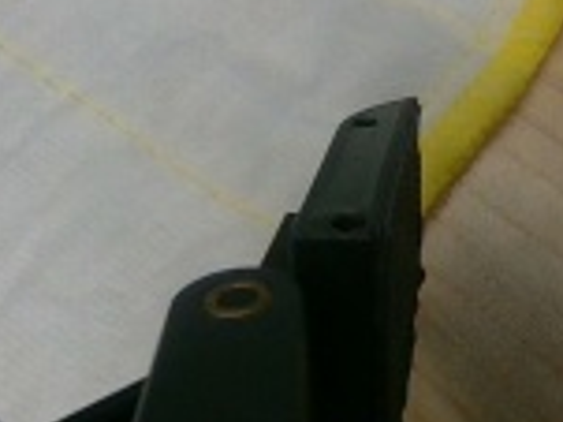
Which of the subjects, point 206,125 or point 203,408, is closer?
point 203,408

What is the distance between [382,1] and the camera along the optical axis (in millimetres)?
141

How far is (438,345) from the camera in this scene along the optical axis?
11.4 cm

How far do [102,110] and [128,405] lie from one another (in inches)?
3.13

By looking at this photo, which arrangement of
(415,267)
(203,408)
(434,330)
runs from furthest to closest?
(434,330)
(415,267)
(203,408)

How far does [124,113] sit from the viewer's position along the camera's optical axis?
0.140m

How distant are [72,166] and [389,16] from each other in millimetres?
57

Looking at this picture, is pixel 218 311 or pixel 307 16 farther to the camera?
pixel 307 16

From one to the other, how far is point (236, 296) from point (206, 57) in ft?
0.257

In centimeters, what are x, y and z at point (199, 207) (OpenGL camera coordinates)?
(-1.2, 0.1, -13.0)

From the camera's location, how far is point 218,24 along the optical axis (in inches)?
5.70

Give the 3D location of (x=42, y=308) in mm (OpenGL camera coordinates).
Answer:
(-33, -13, -128)

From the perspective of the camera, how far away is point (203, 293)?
7.1cm

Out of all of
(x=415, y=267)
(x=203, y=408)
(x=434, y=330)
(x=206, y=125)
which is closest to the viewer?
(x=203, y=408)

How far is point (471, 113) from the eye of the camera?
0.418ft

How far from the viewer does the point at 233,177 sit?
0.131m

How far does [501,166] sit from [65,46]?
78mm

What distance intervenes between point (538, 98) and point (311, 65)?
39mm

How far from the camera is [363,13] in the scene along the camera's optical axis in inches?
5.53

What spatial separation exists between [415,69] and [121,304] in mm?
58

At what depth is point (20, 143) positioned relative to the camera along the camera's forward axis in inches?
5.56

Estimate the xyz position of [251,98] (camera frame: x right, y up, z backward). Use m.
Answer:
(-0.004, 0.019, -0.137)

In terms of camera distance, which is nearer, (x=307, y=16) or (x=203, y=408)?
(x=203, y=408)
